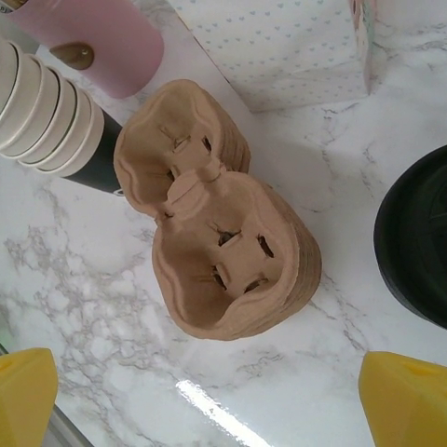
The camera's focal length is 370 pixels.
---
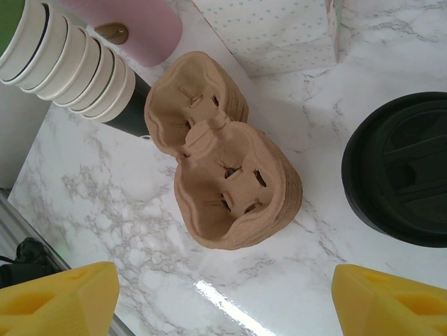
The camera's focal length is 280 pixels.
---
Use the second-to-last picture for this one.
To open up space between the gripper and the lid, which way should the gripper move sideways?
left
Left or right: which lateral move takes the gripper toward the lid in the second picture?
right
